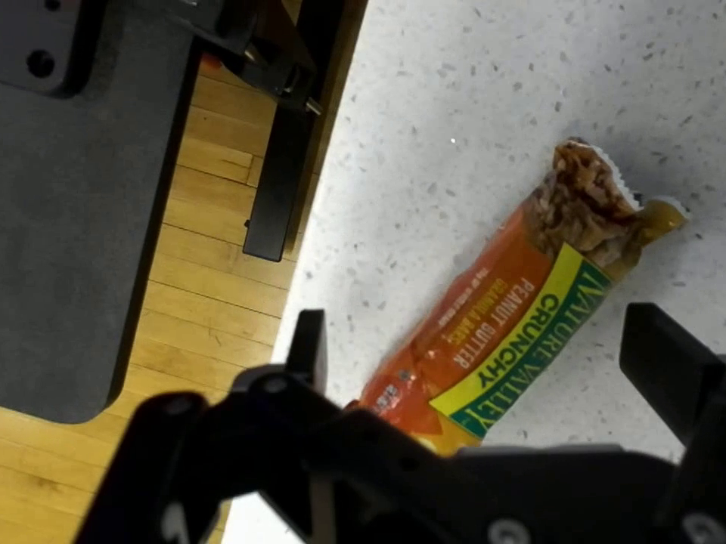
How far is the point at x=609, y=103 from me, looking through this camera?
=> about 18.8 centimetres
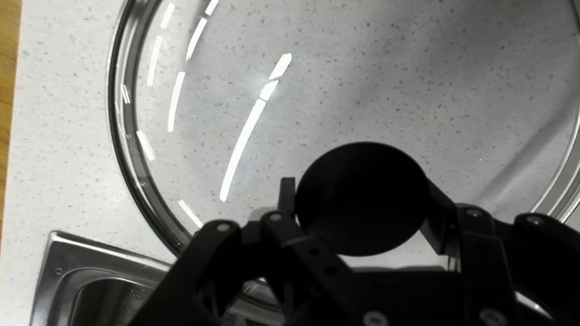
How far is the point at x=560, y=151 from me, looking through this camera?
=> about 27.9 centimetres
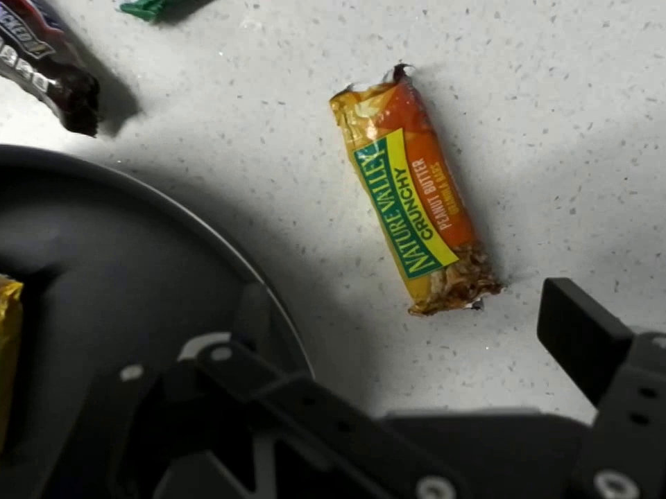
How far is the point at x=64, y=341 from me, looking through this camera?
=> about 27.4 centimetres
